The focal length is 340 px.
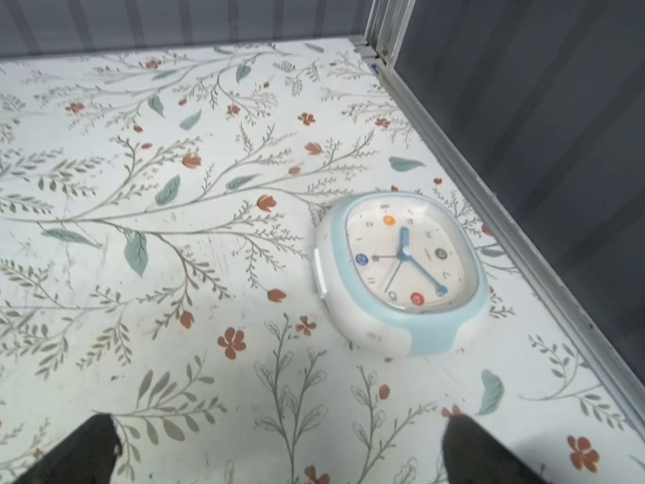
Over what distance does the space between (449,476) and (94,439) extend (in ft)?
0.312

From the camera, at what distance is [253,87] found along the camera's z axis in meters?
0.338

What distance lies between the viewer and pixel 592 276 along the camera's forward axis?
300 millimetres

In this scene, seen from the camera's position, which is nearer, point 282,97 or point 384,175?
point 384,175

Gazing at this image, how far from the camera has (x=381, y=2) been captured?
0.441m

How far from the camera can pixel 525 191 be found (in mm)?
339

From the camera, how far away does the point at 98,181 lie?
9.50 inches

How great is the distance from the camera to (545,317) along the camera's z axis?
0.242 metres

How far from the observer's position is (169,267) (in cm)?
21.3

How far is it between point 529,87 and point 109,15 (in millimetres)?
427

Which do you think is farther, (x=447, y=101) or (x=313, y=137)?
(x=447, y=101)

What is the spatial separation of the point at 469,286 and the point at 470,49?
0.889 feet

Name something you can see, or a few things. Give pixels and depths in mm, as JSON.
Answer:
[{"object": "small clock", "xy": [401, 270], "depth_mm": 209}]

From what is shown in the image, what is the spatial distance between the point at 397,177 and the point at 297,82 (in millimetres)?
149

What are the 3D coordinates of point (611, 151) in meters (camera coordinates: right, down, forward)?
(0.206, -0.061, 0.272)

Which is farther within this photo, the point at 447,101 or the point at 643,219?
the point at 447,101

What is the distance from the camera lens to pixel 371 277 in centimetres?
20.3

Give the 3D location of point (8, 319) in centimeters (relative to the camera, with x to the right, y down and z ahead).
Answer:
(-18.3, 4.3, 17.6)
